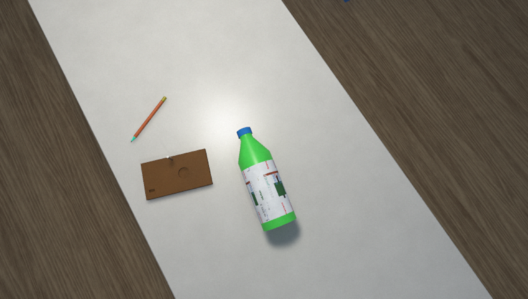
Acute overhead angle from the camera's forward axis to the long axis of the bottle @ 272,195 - 26°
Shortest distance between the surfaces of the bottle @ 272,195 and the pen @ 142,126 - 18 cm
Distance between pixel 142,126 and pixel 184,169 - 13 cm
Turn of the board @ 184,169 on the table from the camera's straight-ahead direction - 71°
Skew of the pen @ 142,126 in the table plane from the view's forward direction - 28°
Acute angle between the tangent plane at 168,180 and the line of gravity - 90°
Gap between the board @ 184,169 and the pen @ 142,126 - 5 cm
